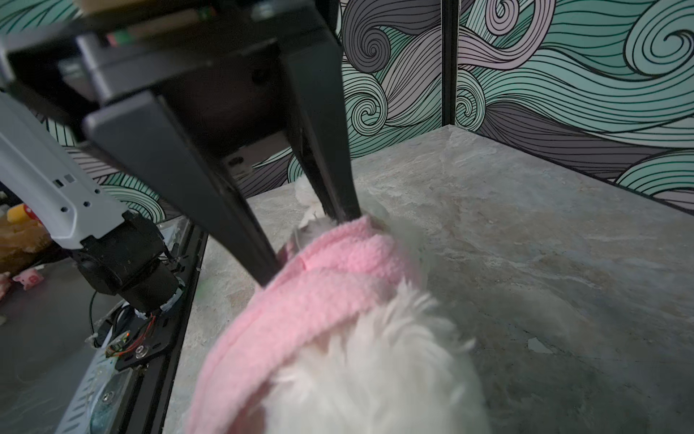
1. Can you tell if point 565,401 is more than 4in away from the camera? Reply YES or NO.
YES
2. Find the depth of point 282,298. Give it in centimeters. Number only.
6.2
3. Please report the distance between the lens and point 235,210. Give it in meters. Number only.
0.074
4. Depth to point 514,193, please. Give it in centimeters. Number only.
44.6
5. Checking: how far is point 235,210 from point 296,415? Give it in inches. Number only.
2.1
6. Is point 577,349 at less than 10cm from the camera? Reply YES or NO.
NO
